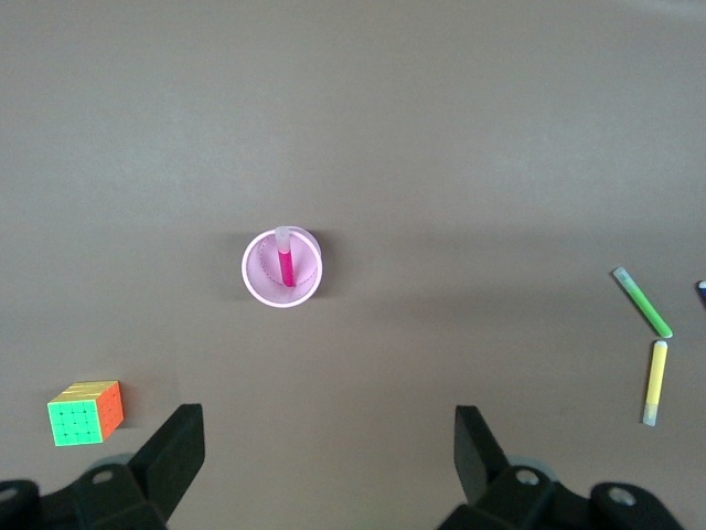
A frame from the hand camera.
Query: Straight-line distance, gripper fingertips to the pink marker? [metres] No need to be exact. Answer in a sentence.
Result: Distance is 0.32 m.
Query: Straight-line distance, gripper fingertips to the pink cup? [metres] No need to be exact. Answer in a sentence.
Result: Distance is 0.41 m.
